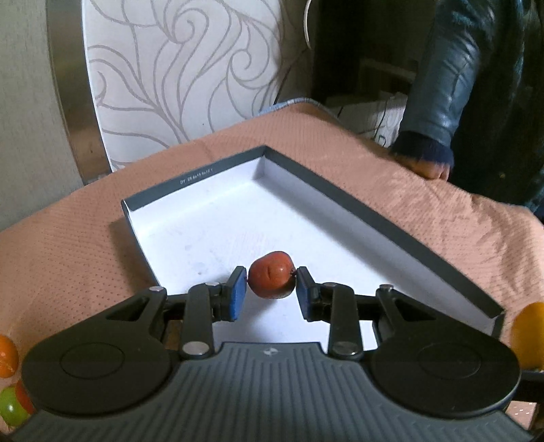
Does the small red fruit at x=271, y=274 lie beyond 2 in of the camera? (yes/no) yes
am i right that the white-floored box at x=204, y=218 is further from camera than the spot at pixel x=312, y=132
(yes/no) no
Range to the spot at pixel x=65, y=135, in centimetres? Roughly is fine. 29
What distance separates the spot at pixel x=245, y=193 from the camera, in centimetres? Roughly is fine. 29
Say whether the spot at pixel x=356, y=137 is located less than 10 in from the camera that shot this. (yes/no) no
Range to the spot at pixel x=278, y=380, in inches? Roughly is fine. 2
